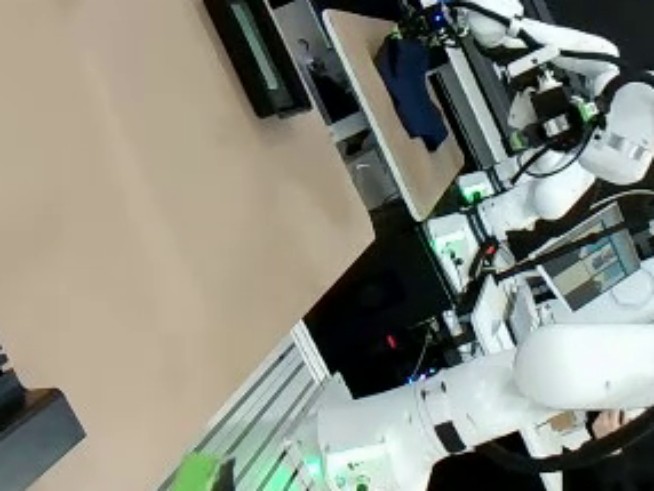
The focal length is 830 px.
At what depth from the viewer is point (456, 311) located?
2147mm

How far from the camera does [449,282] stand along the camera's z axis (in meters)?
2.085

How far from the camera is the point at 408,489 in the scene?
107.7cm

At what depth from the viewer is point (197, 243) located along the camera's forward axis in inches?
28.51

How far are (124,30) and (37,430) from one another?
0.459 meters

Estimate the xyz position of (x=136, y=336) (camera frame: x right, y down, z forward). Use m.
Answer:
(-0.137, 0.064, 0.578)

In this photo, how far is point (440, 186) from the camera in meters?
2.381

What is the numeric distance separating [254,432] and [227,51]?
0.452m

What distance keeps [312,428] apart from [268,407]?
8.3 centimetres

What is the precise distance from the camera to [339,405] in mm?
1116

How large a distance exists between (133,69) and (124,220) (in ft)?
0.573

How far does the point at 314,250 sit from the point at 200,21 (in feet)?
0.969

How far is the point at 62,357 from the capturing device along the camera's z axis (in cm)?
49.7

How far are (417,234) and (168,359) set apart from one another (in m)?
1.441

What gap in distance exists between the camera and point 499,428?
1034 millimetres

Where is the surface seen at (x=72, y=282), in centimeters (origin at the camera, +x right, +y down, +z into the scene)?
(-17.1, 2.4, 53.7)

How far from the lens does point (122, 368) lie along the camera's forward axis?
54.7 cm

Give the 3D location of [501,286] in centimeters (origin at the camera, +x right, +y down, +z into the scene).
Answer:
(54.1, 12.9, 253.4)
